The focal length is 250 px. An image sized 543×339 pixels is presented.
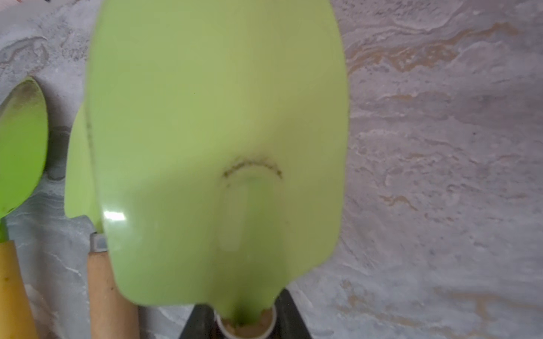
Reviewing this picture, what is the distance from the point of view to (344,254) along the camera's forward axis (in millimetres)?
128

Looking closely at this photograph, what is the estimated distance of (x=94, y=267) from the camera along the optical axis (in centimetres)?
12.4

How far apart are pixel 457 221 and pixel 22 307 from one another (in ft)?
0.777

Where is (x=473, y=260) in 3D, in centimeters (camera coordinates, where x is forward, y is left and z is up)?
(12.1, -8.8, -3.7)

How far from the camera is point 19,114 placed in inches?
5.85

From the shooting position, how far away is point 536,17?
0.124 m

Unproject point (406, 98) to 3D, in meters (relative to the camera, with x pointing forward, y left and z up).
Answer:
(0.129, -0.065, 0.033)

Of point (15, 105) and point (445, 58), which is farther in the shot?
point (15, 105)

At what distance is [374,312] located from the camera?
12.5 cm

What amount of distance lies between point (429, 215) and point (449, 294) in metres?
0.032

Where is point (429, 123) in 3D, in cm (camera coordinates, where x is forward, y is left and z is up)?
(12.7, -7.4, 2.1)

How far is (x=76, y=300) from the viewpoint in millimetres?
150

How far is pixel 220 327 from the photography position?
7.2cm

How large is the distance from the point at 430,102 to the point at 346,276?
0.088 metres

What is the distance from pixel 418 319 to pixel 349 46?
0.127m

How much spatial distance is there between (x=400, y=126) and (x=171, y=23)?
0.115 m

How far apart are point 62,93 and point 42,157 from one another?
5.0cm

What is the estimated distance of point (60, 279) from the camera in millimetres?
152

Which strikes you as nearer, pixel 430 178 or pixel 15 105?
pixel 430 178

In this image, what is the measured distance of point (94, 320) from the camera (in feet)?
0.405
